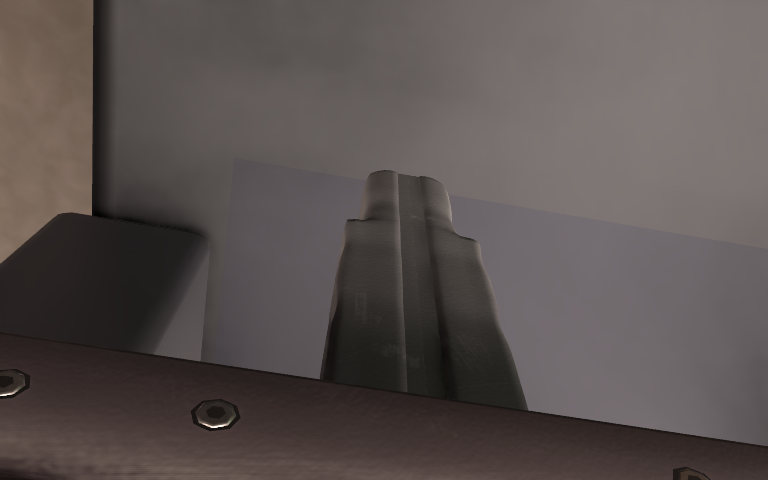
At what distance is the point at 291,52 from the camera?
274mm

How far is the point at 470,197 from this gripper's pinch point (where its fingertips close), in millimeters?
120

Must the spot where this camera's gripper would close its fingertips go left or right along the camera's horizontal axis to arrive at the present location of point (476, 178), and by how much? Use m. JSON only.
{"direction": "right", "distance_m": 0.036}

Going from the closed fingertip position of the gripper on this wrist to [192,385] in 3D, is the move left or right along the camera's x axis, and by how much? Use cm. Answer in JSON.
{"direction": "left", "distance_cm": 2.4}

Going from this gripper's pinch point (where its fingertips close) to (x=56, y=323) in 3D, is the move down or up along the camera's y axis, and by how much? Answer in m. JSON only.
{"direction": "down", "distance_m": 0.034}

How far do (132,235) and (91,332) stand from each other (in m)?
0.074

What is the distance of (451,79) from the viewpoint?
27.9 centimetres

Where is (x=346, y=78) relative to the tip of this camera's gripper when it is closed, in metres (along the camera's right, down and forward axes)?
(-0.020, -0.060, 0.093)

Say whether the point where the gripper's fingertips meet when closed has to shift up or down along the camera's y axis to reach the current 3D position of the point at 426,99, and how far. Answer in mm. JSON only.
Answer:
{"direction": "up", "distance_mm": 52}

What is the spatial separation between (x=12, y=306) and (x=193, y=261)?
2.85 inches

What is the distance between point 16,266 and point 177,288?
0.057 metres

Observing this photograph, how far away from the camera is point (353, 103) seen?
282 mm

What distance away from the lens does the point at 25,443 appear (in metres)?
0.060

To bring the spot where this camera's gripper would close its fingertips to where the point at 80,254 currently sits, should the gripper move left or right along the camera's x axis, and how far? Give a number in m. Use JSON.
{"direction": "left", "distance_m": 0.123}

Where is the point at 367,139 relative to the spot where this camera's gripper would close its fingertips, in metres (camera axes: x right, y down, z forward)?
(-0.011, -0.036, 0.103)

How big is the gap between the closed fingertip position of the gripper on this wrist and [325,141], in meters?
0.113

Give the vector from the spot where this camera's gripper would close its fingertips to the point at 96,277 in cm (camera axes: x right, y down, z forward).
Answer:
(-11.1, 2.1, 6.5)

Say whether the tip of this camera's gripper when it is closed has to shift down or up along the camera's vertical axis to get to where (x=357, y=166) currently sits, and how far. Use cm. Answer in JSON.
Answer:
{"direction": "up", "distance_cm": 2.5}

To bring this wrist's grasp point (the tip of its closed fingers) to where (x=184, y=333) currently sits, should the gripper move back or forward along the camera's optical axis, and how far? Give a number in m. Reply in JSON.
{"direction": "forward", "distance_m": 0.088}

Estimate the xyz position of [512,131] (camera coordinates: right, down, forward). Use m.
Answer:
(0.055, -0.046, 0.288)
